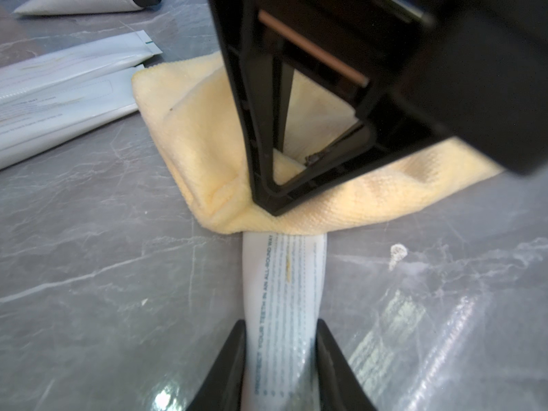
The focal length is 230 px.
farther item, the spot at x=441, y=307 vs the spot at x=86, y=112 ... spot at x=86, y=112
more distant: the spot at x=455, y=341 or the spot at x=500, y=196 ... spot at x=500, y=196
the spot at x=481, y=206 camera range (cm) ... 11.9
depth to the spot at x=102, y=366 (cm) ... 10.6
